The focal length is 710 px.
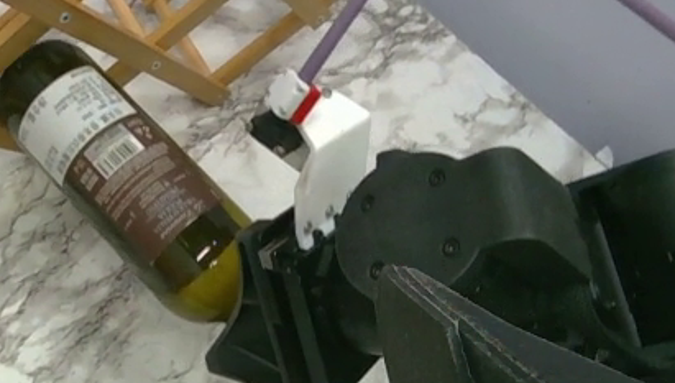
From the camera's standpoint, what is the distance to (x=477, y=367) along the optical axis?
0.343 ft

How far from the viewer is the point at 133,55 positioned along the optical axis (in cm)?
46.3

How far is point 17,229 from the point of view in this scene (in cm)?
48.0

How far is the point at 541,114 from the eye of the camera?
2.484 feet

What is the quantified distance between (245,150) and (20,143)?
0.695ft

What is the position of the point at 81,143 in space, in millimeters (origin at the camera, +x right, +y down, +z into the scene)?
(-149, -28, 396)

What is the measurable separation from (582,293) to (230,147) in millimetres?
375

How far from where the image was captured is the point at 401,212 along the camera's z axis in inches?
10.15

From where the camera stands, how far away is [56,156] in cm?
40.1

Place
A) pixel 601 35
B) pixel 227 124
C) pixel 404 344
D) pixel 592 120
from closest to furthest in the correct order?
pixel 404 344
pixel 227 124
pixel 601 35
pixel 592 120

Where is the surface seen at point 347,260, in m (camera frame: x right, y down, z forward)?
(0.002, 0.025, 0.262)

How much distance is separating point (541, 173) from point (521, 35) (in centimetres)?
55.7

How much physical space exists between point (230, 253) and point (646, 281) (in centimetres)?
21.0

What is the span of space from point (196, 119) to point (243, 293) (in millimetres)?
264

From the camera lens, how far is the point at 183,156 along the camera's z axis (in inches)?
16.28

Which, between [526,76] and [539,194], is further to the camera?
[526,76]

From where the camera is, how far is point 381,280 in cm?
15.6

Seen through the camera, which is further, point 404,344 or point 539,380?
point 404,344

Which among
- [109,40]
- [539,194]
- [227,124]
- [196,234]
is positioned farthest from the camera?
[227,124]

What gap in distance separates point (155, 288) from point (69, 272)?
0.115 meters

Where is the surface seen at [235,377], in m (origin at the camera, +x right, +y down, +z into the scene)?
(-0.060, 0.107, 0.407)

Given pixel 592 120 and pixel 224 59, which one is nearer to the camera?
pixel 224 59

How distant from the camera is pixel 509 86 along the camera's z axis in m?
0.761
